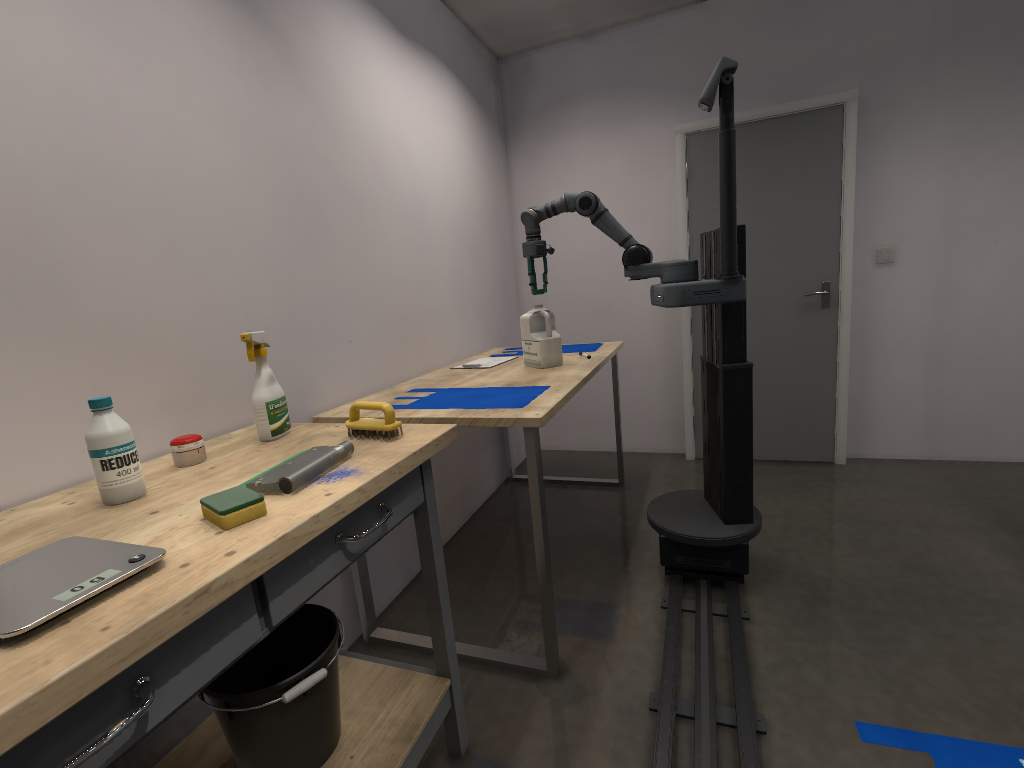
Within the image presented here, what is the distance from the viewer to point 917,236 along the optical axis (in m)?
2.681

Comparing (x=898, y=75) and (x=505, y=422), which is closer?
(x=505, y=422)

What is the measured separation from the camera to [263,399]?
118.5 centimetres

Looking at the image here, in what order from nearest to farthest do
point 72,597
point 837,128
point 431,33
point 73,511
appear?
point 72,597, point 73,511, point 431,33, point 837,128

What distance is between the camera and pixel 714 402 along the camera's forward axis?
1.883 metres

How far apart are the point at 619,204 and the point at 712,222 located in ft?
1.945

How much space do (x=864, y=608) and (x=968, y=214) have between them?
2218 millimetres

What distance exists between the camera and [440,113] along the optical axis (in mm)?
2512

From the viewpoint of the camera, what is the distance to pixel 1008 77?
95.55 inches

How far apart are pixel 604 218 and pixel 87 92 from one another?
1518 millimetres

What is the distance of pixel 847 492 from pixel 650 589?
1.389 meters

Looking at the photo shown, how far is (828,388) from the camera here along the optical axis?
288.9 centimetres

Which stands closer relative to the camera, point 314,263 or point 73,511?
point 73,511

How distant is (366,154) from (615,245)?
1803 millimetres

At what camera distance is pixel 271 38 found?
1.518 metres

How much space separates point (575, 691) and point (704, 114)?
3043mm

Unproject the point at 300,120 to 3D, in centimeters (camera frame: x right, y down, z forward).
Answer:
(-69.6, -86.7, 162.1)

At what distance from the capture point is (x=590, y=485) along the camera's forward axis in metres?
2.981

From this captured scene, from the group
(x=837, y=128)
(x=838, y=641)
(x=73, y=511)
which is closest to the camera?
(x=73, y=511)

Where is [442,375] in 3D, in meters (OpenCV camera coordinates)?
(-0.313, -0.038, 2.218)

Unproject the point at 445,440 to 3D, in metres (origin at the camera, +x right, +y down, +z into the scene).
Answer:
(-0.155, 0.132, 1.148)

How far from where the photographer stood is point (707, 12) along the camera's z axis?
9.180 ft

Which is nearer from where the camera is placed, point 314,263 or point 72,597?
point 72,597
